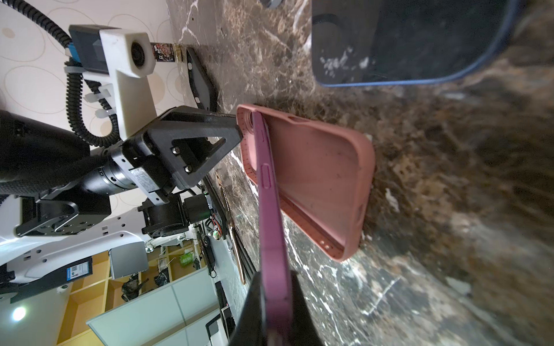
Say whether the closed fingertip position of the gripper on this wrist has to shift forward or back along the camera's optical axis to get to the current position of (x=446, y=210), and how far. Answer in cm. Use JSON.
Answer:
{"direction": "back", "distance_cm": 2.4}

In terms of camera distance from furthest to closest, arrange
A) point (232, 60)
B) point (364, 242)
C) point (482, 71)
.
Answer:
point (232, 60), point (364, 242), point (482, 71)

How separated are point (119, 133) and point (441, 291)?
0.872ft

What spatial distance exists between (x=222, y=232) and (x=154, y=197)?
270 mm

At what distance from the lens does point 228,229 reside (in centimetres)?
42.4

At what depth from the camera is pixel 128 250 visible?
0.985 metres

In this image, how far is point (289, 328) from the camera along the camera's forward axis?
61 mm

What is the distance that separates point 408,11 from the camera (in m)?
0.061

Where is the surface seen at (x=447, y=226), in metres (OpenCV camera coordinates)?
(0.063, 0.019, 0.071)

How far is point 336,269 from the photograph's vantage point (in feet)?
0.434

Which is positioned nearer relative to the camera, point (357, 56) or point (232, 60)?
point (357, 56)

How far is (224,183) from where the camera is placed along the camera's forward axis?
37.4 centimetres

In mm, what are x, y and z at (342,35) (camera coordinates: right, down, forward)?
(28, -55, 83)

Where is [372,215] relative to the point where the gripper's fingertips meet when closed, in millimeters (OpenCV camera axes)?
(49, -30, 4)

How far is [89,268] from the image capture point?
2.610ft

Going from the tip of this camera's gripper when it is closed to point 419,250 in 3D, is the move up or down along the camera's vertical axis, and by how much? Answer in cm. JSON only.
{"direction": "up", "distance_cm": 1.9}

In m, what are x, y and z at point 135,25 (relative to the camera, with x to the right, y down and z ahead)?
(-0.375, -0.361, 0.512)

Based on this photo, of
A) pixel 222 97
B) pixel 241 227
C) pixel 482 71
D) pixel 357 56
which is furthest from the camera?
pixel 241 227

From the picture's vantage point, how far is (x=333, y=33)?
0.086 meters

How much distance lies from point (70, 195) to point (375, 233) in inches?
11.56

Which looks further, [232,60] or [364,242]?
[232,60]

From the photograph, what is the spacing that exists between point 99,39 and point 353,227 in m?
0.219

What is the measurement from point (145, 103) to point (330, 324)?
25.6 cm

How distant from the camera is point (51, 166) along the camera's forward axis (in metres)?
0.170

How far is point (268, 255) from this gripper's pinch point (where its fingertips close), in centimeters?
3.6

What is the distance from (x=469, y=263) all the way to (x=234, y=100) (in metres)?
0.226
